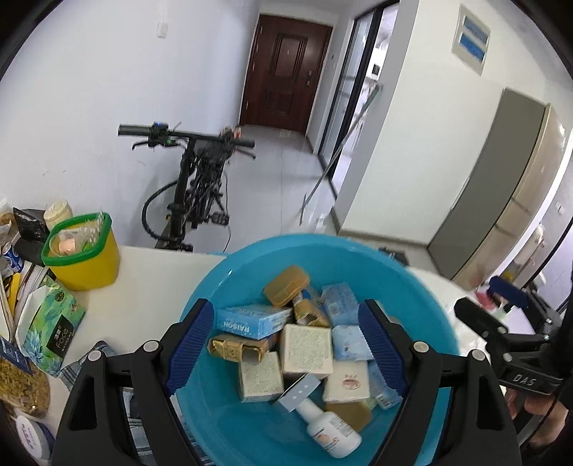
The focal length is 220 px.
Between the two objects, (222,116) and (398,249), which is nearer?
(398,249)

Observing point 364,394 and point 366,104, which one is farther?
point 366,104

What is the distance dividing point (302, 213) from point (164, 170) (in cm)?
113.5

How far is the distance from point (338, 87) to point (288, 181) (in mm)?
1458

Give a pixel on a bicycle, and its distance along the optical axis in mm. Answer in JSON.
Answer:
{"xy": [195, 194], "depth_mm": 972}

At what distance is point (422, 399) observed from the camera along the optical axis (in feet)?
0.146

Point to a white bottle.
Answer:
[331, 432]

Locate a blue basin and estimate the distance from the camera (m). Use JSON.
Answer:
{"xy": [423, 298], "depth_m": 0.275}

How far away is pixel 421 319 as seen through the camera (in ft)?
0.887

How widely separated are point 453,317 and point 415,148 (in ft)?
4.108

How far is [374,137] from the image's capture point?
1.223m

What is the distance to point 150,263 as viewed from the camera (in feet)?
1.092

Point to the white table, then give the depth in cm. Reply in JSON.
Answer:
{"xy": [150, 287], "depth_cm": 30.1}

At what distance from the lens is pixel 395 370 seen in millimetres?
66

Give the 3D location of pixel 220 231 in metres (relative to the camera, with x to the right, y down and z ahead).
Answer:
(-0.447, -0.071, 1.459)

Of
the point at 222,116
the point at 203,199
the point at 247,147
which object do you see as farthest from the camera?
the point at 222,116

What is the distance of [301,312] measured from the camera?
0.255 metres

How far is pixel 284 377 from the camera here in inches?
8.22

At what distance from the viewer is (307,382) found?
19.3 cm

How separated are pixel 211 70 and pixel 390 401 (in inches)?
85.84

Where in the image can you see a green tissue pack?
(47, 326)

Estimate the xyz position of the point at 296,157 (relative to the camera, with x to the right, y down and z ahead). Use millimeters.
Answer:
(135, -1141, 2806)
